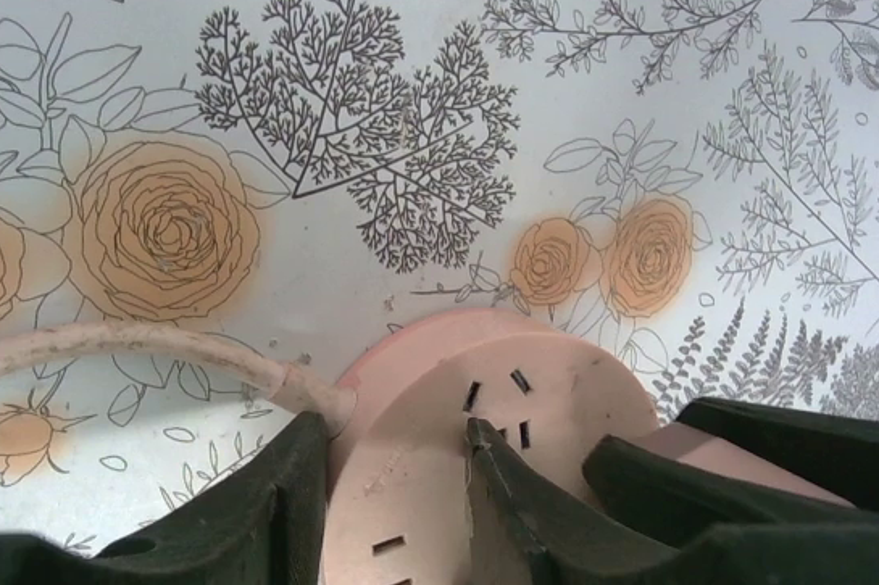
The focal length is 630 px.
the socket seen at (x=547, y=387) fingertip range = 40 mm
